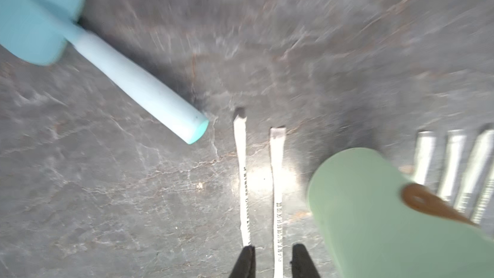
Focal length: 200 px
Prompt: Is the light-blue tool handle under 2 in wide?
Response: yes

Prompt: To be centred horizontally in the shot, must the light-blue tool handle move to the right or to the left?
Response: right

